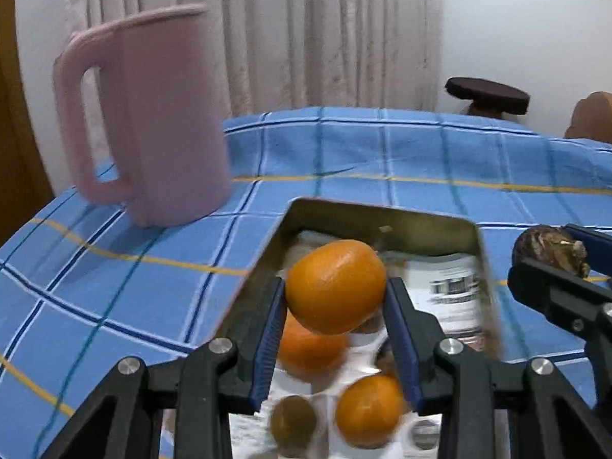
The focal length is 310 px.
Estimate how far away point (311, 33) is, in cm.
122.4
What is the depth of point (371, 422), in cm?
12.1
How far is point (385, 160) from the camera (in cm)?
37.6
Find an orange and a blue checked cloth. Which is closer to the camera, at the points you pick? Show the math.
Orange: at (336, 286), depth ≈ 10.6 cm
Blue checked cloth: at (83, 290), depth ≈ 20.4 cm
Depths: 10.6 < 20.4
Answer: orange
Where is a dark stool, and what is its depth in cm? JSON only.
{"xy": [492, 99], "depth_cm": 179.2}
